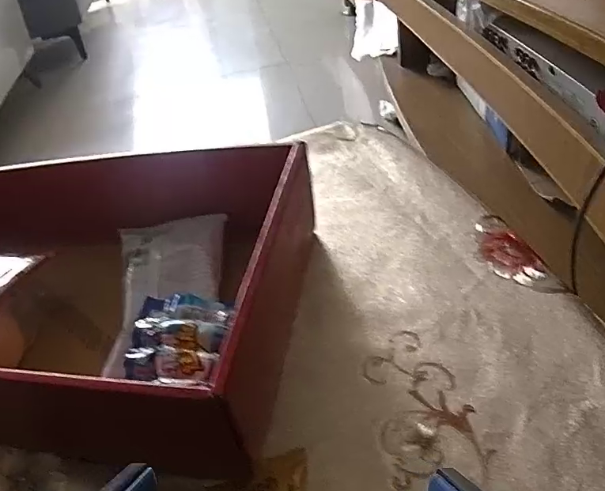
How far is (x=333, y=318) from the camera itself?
1.058ft

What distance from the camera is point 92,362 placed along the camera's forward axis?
31.8 centimetres

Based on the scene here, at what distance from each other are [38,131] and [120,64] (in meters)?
0.39

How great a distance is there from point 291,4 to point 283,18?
0.17 metres

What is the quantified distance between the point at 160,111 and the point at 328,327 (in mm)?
1054

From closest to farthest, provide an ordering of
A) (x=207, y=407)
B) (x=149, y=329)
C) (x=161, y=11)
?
(x=207, y=407), (x=149, y=329), (x=161, y=11)

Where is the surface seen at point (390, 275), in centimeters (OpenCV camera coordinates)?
(5.1, 1.7, 34.3)

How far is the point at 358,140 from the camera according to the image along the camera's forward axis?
0.47 m

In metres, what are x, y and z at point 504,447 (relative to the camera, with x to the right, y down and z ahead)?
(0.094, 0.090, 0.248)

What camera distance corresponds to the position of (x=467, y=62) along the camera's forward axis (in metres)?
0.58

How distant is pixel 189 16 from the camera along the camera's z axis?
74.32 inches

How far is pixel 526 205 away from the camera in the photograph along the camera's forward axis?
0.64m

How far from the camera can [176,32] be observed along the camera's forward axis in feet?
5.77

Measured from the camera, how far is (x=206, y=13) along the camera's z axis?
74.04 inches

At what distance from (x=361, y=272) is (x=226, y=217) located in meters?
0.09

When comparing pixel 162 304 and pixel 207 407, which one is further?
pixel 162 304

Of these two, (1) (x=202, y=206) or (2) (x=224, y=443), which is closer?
(2) (x=224, y=443)

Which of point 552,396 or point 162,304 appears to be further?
point 162,304

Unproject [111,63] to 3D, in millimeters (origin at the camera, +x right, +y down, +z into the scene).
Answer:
(-550, -548, 1616)

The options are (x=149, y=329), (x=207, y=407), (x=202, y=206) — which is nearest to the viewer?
(x=207, y=407)

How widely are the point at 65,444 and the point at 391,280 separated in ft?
0.66

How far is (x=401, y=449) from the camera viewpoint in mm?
256

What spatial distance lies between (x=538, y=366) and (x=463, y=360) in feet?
0.13
